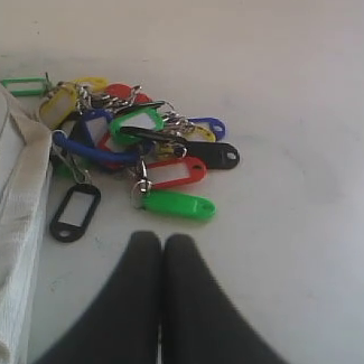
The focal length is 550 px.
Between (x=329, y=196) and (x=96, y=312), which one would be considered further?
(x=329, y=196)

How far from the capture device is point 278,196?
0.378 meters

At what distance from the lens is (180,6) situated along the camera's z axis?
592mm

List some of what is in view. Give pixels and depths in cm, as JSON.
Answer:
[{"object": "key tags", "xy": [130, 150], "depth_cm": 37.3}]

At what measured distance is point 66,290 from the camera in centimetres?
30.6

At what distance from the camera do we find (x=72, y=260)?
12.63 inches

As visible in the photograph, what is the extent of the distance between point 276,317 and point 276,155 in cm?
13.9

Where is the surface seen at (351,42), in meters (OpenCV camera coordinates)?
(0.173, -0.142, 0.562)

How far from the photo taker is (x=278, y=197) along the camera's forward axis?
0.377 meters

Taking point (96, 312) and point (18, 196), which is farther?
point (18, 196)

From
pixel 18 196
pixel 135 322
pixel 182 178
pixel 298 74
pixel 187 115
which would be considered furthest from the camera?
pixel 298 74

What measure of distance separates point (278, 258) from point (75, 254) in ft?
0.393

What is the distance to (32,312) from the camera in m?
0.294

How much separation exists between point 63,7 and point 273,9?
232mm

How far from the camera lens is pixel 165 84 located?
471 mm

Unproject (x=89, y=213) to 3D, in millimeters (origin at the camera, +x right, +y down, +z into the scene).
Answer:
(-58, 19, 344)

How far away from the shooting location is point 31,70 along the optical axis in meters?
0.466

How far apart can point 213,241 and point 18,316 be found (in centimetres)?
12.7
